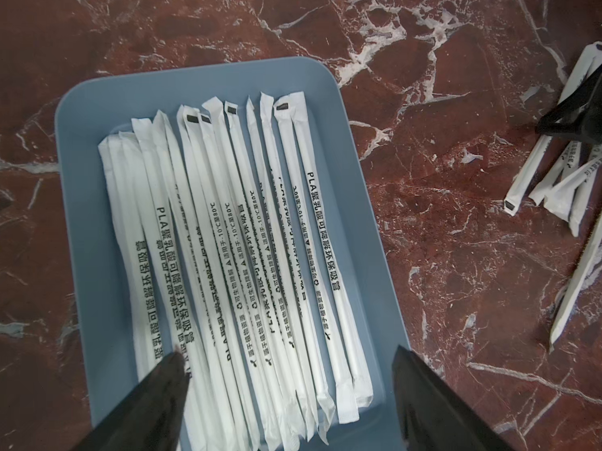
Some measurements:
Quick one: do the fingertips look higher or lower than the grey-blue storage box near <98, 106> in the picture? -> Lower.
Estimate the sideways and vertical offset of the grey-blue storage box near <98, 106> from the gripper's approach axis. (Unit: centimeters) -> Left by 12.6 cm, up by 6.4 cm.
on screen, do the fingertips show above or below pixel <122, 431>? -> Above.
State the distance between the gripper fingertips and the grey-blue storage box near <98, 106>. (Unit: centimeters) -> Approx. 19.0 cm.
